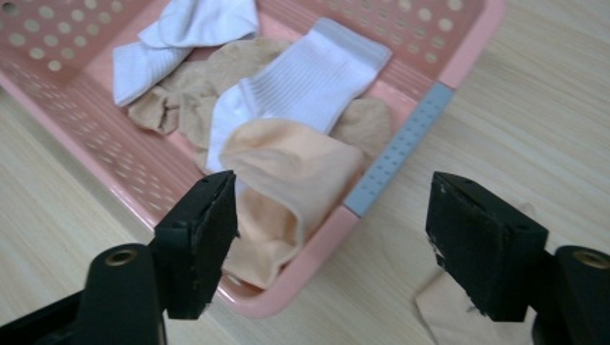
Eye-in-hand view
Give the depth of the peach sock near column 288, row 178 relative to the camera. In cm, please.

18.0 centimeters from the camera.

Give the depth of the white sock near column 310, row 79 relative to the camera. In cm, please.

23.7 centimeters from the camera.

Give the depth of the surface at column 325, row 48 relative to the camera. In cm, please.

25.0 centimeters from the camera.

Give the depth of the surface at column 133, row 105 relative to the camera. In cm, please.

25.6 centimeters from the camera.

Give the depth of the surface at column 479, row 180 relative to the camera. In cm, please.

21.8 centimeters from the camera.

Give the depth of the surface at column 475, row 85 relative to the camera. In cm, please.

24.0 centimeters from the camera.

